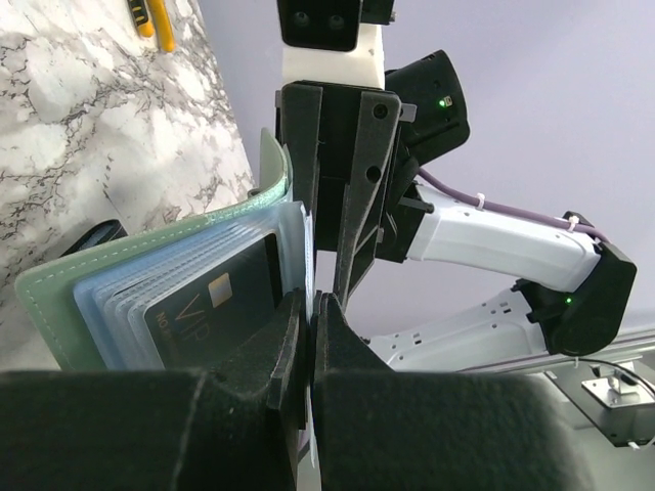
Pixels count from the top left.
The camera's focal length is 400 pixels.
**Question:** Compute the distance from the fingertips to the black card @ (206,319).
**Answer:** 4 cm.

